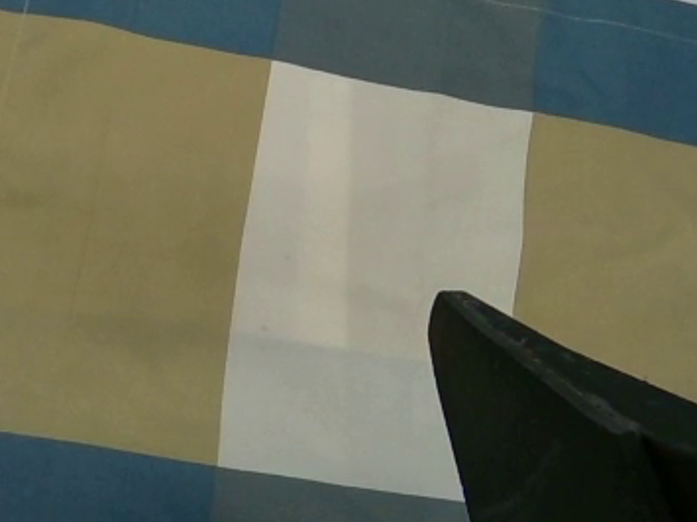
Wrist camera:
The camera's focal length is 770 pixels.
Please tell me the depth of the spot at pixel (491, 356) as seen from the camera. Reply in plain English.
It's roughly 121 mm from the lens.
Of the spot at pixel (138, 14) and the spot at pixel (643, 40), which lies nearer to the camera? Reply in plain English.
the spot at pixel (138, 14)
The spot at pixel (136, 322) is how far from the camera? Reply in plain English.
Maybe 338 mm.
does the spot at pixel (535, 40) sit further than 260 mm away from the lens
(Y/N)
Y
is the spot at pixel (692, 8) further away than 180 mm from cam
(Y/N)
Y
In this picture, how far from the camera is the spot at pixel (299, 161)? Reply in plain English.
Its depth is about 369 mm.
What's the straight distance from the spot at pixel (692, 8) over to the spot at pixel (138, 14)? Reply in plain English.
I'd say 300 mm.
